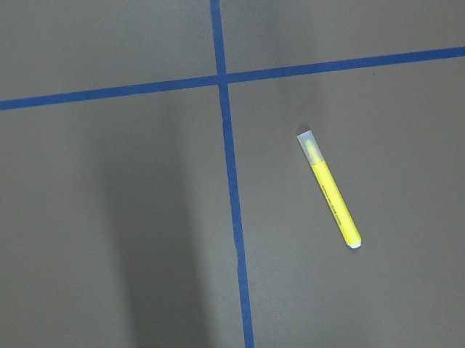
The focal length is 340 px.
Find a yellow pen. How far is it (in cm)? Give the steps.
Pixel: (328, 188)
Edges: (302, 129), (356, 247)
Size in the image = √((356 - 302)² + (247 - 129)²) = 130 px
Physical size ≈ 13.8 cm
Distance = focal length · physical size / size in the image = 340 · 13.8 / 130 = 36.1 cm
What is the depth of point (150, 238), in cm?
37.2
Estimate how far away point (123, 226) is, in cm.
37.2
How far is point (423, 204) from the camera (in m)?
0.360
